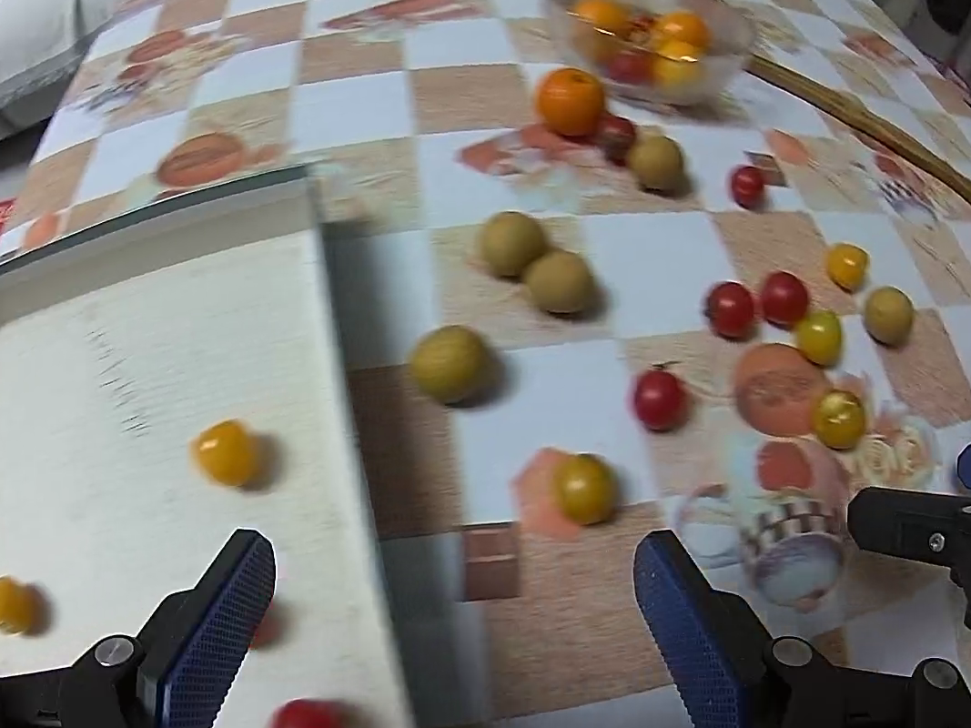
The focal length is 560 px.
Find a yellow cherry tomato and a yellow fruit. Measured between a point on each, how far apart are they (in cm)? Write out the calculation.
Yellow cherry tomato: at (227, 453), depth ≈ 16.8 cm
Yellow fruit: at (586, 490), depth ≈ 16.5 cm
Offset across the image ≈ 11.3 cm
Depth offset = 16.8 − 16.5 = 0.3 cm
Distance = √(offset across the image² + depth offset²) = √(11.3² + 0.3²) = 11.3 cm
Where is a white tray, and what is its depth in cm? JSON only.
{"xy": [71, 375], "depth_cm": 20.1}
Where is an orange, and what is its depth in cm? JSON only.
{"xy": [571, 96], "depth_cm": 23.5}
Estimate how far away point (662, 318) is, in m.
0.212
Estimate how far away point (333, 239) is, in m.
0.232
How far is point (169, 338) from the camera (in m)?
0.208
